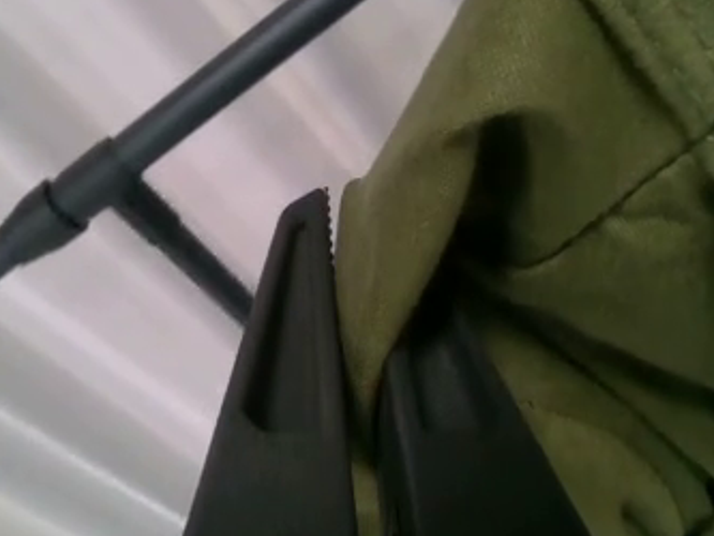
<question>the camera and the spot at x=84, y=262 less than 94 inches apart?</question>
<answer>yes</answer>
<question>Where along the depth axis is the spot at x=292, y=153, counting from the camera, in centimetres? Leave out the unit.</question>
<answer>114.6</answer>
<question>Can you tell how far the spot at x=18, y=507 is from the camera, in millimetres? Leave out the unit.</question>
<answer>1352</answer>
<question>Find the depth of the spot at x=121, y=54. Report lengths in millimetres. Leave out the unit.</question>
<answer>958</answer>
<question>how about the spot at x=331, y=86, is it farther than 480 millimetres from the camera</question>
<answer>yes</answer>
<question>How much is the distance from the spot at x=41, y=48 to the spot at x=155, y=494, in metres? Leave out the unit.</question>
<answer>0.949</answer>
